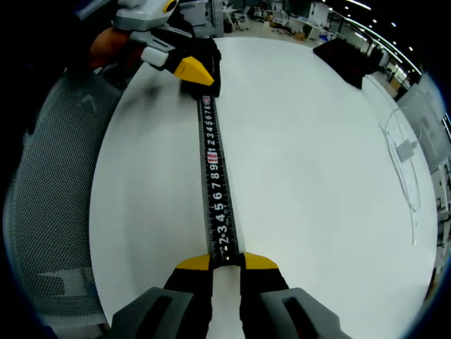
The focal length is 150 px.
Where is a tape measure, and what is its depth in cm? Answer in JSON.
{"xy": [220, 220], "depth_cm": 11.6}
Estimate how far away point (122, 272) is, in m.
0.12
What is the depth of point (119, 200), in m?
0.14
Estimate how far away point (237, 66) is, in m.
0.24
